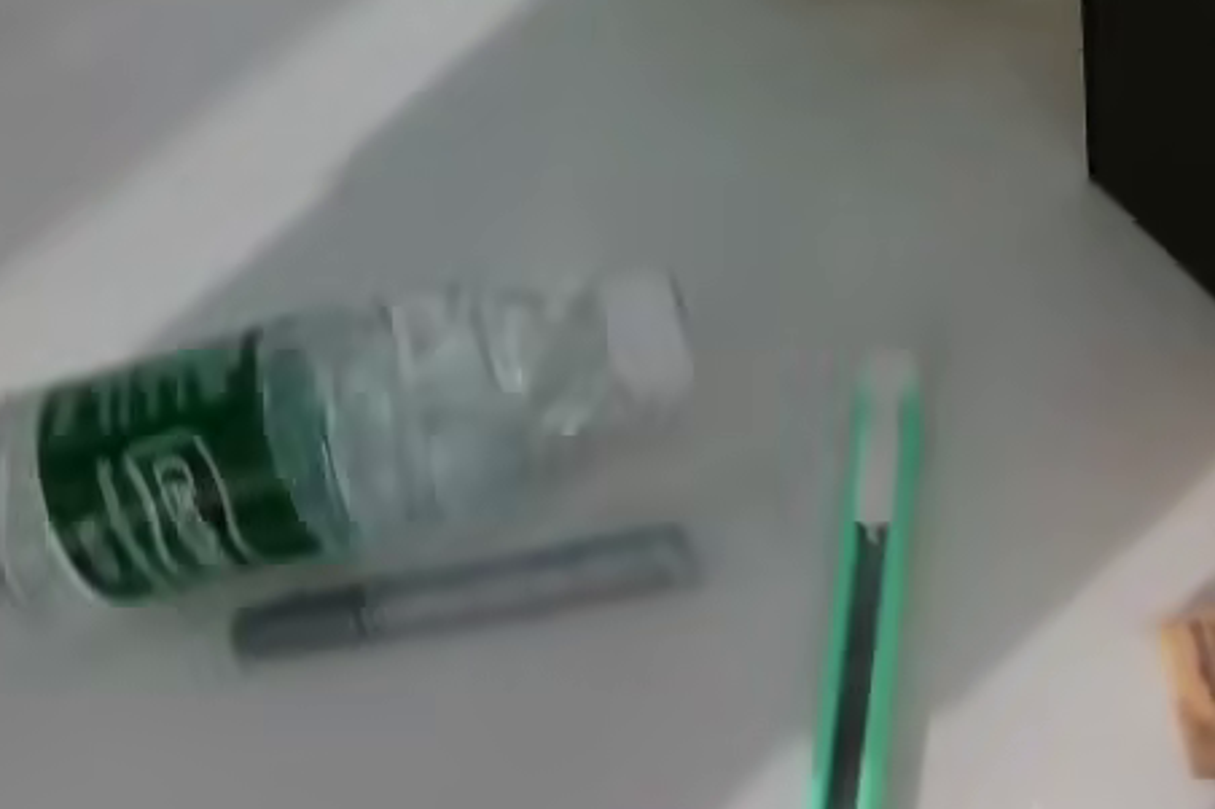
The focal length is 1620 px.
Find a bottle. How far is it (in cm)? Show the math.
Position in the image: (329, 434)
Edges: (283, 321), (349, 560)
Span in pixels = sqrt((349 - 283)^2 + (560 - 321)^2) = 248 px
Actual span: about 5.8 cm
Depth = focal length * actual span / span in pixels = 1620 * 5.8 / 248 = 37.9 cm
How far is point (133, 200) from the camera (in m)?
0.493
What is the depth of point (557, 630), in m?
0.378
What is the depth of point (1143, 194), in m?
0.387
